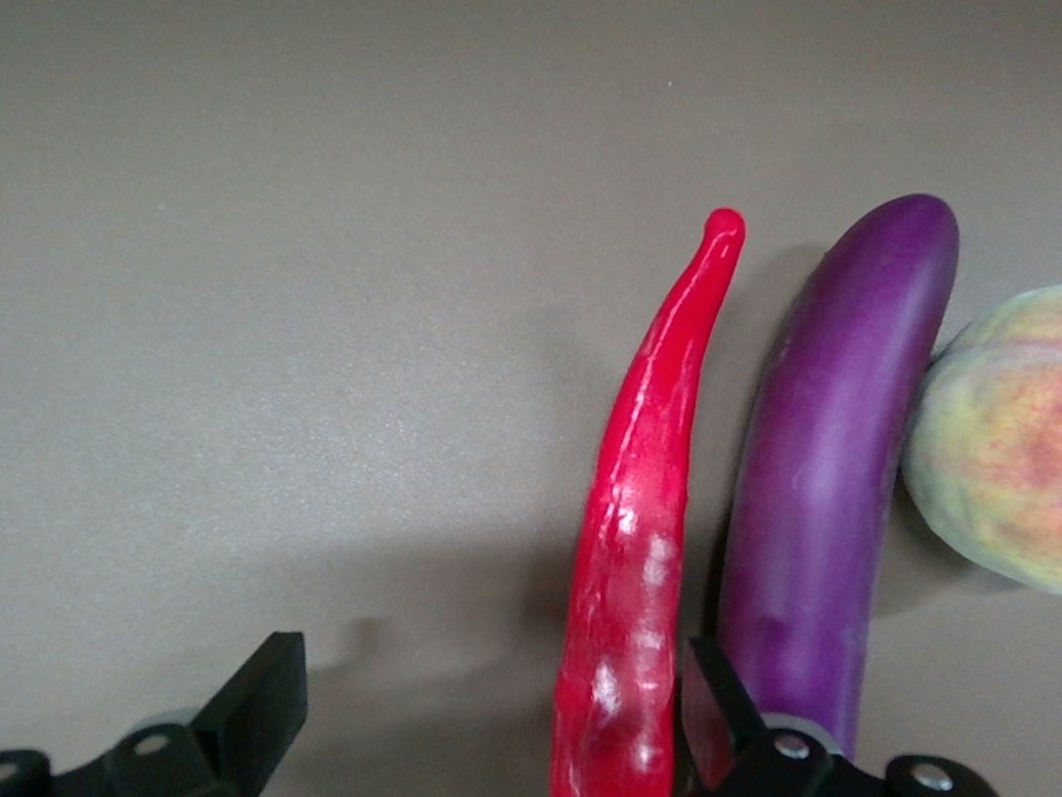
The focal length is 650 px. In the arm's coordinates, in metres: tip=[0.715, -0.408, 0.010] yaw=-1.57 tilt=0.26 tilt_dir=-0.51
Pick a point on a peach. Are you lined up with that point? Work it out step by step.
Peach: at (996, 440)
Going straight down, the gripper lands at: (492, 635)
Error right in the picture: about 0.114 m
Error up in the picture: about 0.049 m
Picture right, in the arm's axes = (cos(yaw), sin(yaw)) = (cos(-1.57), sin(-1.57)) = (0.001, -1.000)
Picture up, in the arm's axes = (-sin(yaw), cos(yaw)) = (1.000, 0.001)
Move = error right * picture right + error up * picture up = 0.114 * (0.001, -1.000) + 0.049 * (1.000, 0.001) = (0.049, -0.114) m
New position = tip + move = (0.715, -0.408) + (0.049, -0.114) = (0.764, -0.522) m
Distance to move = sqrt(0.049^2 + (-0.114)^2) = 0.124 m
Lined up (within 0.02 m)? 0.124 >= 0.02, so no
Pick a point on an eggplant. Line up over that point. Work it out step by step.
Eggplant: at (830, 467)
Going straight down, the gripper lands at: (492, 635)
Error right in the picture: about 0.083 m
Error up in the picture: about 0.044 m
Picture right, in the arm's axes = (cos(yaw), sin(yaw)) = (cos(-1.57), sin(-1.57)) = (0.001, -1.000)
Picture up, in the arm's axes = (-sin(yaw), cos(yaw)) = (1.000, 0.001)
Move = error right * picture right + error up * picture up = 0.083 * (0.001, -1.000) + 0.044 * (1.000, 0.001) = (0.044, -0.083) m
New position = tip + move = (0.715, -0.408) + (0.044, -0.083) = (0.759, -0.491) m
Distance to move = sqrt(0.044^2 + (-0.083)^2) = 0.094 m
Lined up to begin with (within 0.02 m)? 0.094 >= 0.02, so no
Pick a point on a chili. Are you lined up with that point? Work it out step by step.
Chili: at (656, 500)
Going straight down, the gripper lands at: (492, 635)
Error right in the picture: about 0.041 m
Error up in the picture: about 0.037 m
Picture right, in the arm's axes = (cos(yaw), sin(yaw)) = (cos(-1.57), sin(-1.57)) = (0.001, -1.000)
Picture up, in the arm's axes = (-sin(yaw), cos(yaw)) = (1.000, 0.001)
Move = error right * picture right + error up * picture up = 0.041 * (0.001, -1.000) + 0.037 * (1.000, 0.001) = (0.037, -0.041) m
New position = tip + move = (0.715, -0.408) + (0.037, -0.041) = (0.752, -0.449) m
Distance to move = sqrt(0.037^2 + (-0.041)^2) = 0.055 m
Lined up (within 0.02 m)? 0.055 >= 0.02, so no
